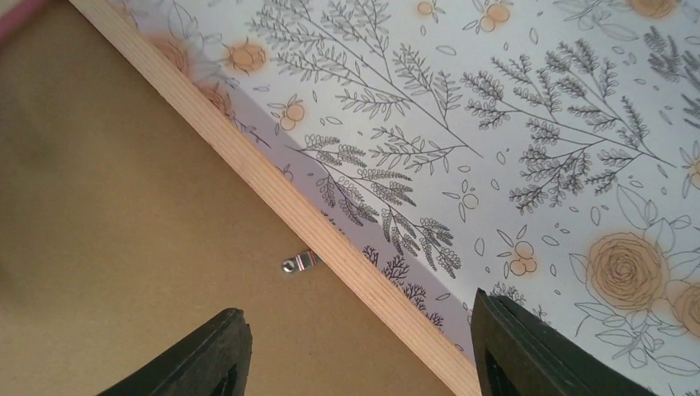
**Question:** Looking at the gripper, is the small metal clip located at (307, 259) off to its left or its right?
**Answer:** Left

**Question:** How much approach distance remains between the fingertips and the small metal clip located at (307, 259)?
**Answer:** 0.073 m

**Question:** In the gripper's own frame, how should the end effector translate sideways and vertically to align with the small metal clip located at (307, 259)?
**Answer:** Left by 0.026 m, down by 0.029 m

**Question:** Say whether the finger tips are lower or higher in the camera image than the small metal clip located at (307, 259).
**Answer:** Lower

